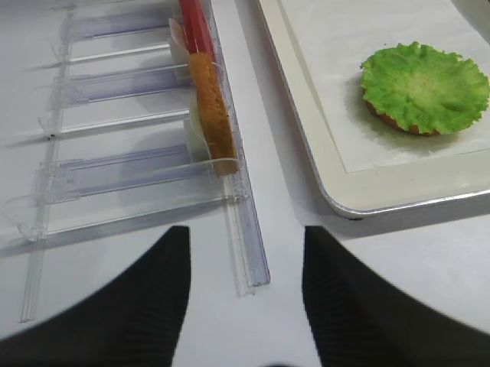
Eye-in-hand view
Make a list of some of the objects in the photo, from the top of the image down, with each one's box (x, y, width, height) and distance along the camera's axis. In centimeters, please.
- white paper sheet: [282, 0, 208, 172], 42.8 cm
- white tray: [259, 0, 231, 218], 32.2 cm
- red tomato slice: [179, 0, 36, 61], 33.6 cm
- green lettuce: [361, 42, 129, 92], 35.2 cm
- brown bread slice: [190, 52, 49, 124], 25.5 cm
- brown burger patty: [364, 100, 75, 36], 32.9 cm

